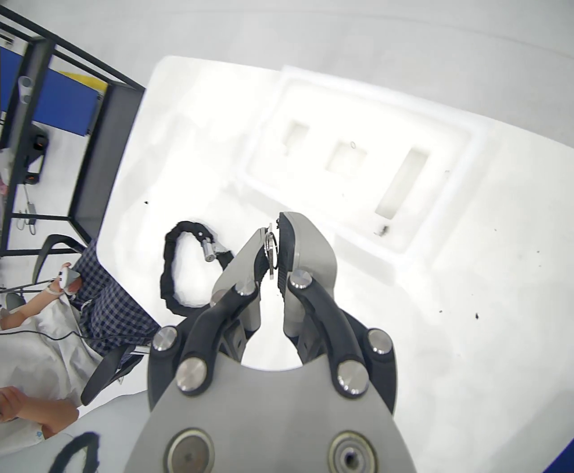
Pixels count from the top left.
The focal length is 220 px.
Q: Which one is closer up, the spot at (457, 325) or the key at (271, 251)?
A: key at (271, 251)
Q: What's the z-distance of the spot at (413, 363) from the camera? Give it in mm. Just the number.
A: 291
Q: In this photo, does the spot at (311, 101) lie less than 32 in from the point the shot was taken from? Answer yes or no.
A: Yes
